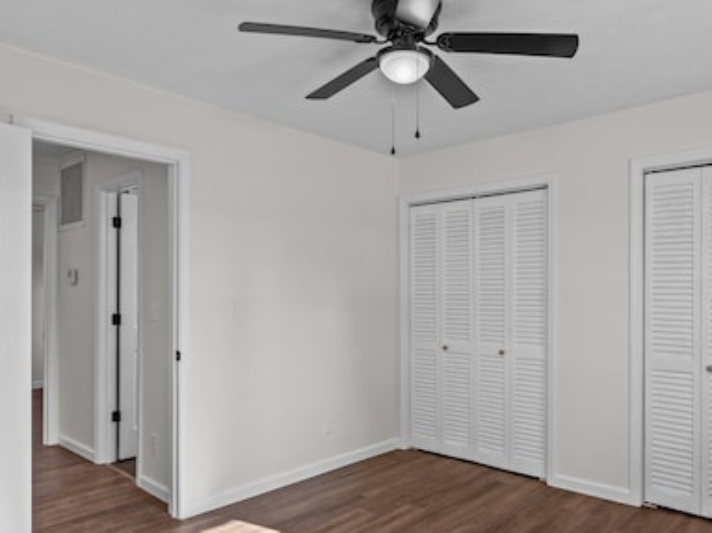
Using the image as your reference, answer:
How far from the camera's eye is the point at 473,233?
4.46 metres

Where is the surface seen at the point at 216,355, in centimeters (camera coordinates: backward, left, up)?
(-365, 87, -56)

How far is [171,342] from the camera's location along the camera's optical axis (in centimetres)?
356

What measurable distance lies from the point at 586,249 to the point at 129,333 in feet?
11.3

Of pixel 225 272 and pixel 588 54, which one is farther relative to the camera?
pixel 225 272

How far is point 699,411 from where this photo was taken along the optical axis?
3331 millimetres

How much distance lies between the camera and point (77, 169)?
4770 millimetres

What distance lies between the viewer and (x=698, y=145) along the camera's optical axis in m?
3.35

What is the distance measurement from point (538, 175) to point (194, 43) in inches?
96.0

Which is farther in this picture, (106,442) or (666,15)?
(106,442)

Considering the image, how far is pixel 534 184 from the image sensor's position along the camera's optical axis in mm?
4098

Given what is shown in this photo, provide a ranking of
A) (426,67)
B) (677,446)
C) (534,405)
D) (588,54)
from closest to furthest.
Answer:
1. (426,67)
2. (588,54)
3. (677,446)
4. (534,405)

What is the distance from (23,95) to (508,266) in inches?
125

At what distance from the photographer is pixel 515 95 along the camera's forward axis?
3.39m

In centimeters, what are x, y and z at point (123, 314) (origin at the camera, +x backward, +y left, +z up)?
(-455, 179, -38)

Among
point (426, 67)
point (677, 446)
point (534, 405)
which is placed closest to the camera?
point (426, 67)

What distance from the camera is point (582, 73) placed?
3.05 m

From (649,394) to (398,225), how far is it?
7.63 feet

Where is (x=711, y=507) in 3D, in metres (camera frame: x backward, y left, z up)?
(-3.27, -2.05, -1.40)

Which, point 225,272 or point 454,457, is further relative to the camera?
point 454,457

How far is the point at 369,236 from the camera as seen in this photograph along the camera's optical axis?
4730mm

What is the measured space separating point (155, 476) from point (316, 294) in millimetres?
1633

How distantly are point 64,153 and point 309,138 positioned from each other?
89.5 inches
